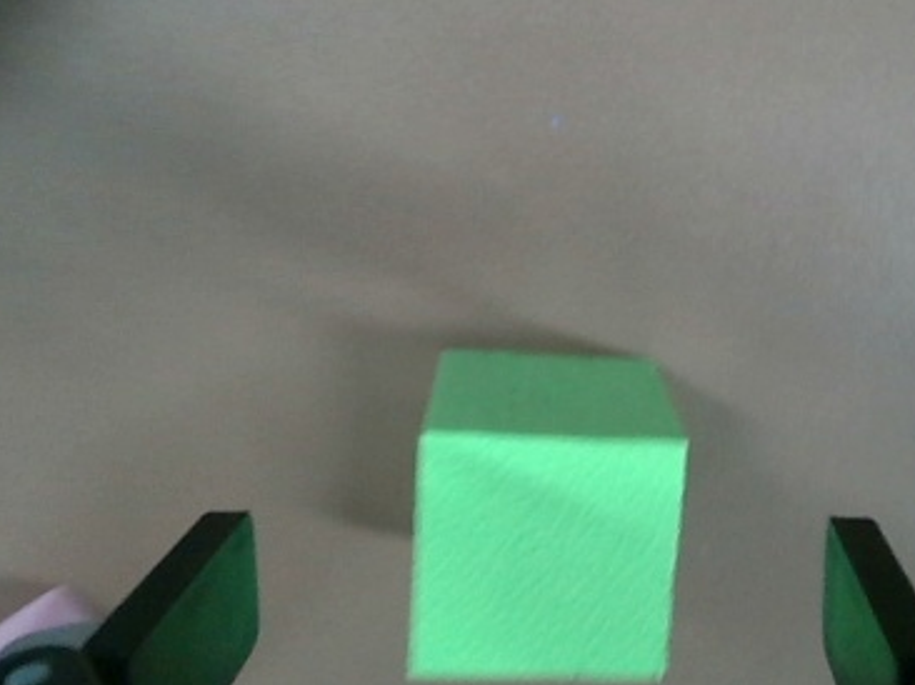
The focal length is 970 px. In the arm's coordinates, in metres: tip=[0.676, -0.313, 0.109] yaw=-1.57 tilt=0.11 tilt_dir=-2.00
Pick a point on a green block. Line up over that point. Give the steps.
Green block: at (548, 513)
Where the gripper would land: (530, 453)
Offset right in the picture: about 0.004 m
Offset up in the picture: about -0.014 m
Picture right, in the arm's axes = (cos(yaw), sin(yaw)) = (cos(-1.57), sin(-1.57)) = (0.001, -1.000)
Picture up, in the arm's axes = (-sin(yaw), cos(yaw)) = (1.000, 0.001)
Move = offset right * picture right + offset up * picture up = 0.004 * (0.001, -1.000) + (-0.014) * (1.000, 0.001) = (-0.014, -0.004) m
New position = tip + move = (0.676, -0.313) + (-0.014, -0.004) = (0.662, -0.317) m
Distance to move = sqrt((-0.014)^2 + (-0.004)^2) = 0.015 m
Lined up already (within 0.02 m)? 0.015 < 0.02, so yes
